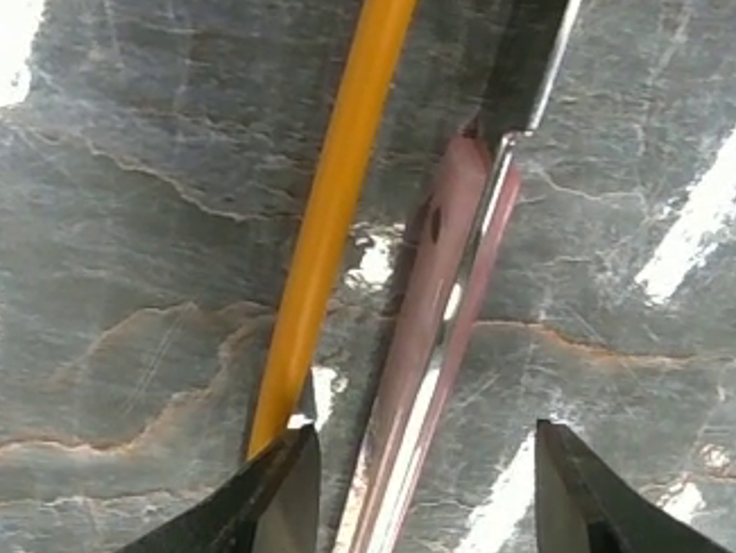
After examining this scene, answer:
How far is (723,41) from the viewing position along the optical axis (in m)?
0.122

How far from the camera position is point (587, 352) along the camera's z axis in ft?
0.502

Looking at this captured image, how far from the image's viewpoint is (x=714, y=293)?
148mm

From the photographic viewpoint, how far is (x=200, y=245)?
0.133 m

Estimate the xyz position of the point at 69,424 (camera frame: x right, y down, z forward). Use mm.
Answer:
(-50, 25, 151)

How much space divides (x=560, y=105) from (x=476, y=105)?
1.2cm

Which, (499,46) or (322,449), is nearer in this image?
(499,46)

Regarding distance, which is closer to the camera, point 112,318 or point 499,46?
point 499,46

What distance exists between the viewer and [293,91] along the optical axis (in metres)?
0.120

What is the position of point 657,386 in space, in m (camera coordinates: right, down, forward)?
(0.054, 0.020, 0.160)

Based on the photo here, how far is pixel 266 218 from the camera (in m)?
0.131

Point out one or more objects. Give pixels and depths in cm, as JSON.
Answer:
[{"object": "orange stick", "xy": [349, 130], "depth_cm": 11.4}]

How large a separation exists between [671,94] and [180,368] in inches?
3.41

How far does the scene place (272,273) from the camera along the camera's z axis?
0.137 m

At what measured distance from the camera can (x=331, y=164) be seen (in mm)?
117

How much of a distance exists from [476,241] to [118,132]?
5.1 centimetres

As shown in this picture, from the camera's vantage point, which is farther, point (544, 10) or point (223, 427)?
point (223, 427)

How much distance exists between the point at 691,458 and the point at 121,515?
11.2cm
